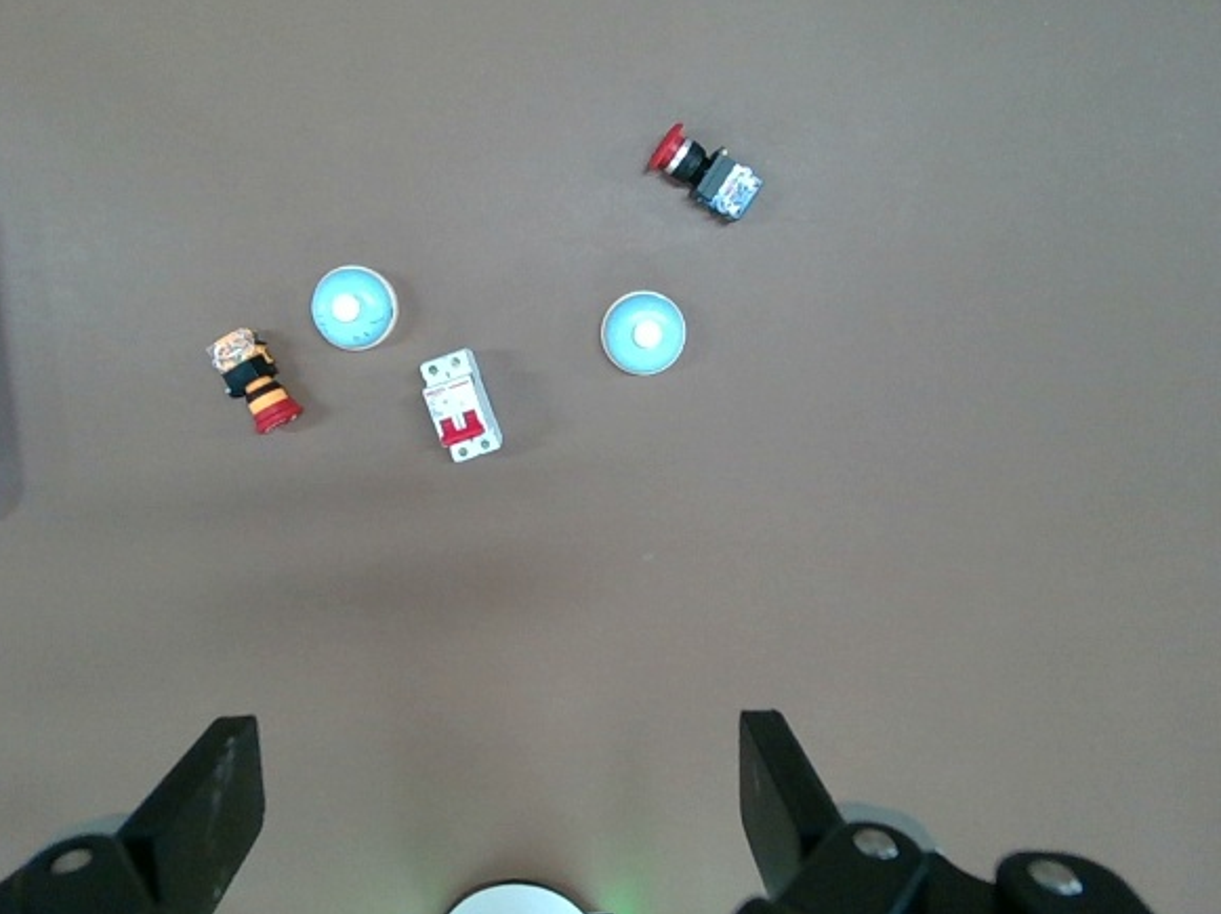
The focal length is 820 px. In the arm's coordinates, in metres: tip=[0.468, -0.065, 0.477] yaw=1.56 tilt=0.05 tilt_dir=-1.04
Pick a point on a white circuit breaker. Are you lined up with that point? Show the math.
White circuit breaker: at (467, 427)
Going straight down, the gripper lands at: (557, 422)
Offset right in the picture ~ -0.062 m
Offset up in the picture ~ 0.005 m
Picture right, in the arm's axes = (cos(yaw), sin(yaw)) = (cos(1.56), sin(1.56)) = (0.011, 1.000)
Picture up, in the arm's axes = (-sin(yaw), cos(yaw)) = (-1.000, 0.011)
Move = offset right * picture right + offset up * picture up = -0.062 * (0.011, 1.000) + 0.005 * (-1.000, 0.011) = (-0.006, -0.062) m
New position = tip + move = (0.468, -0.065) + (-0.006, -0.062) = (0.462, -0.127) m
Length of the move = sqrt((-0.006)**2 + (-0.062)**2) = 0.062 m
Lined up (within 0.02 m)? 0.062 >= 0.02, so no
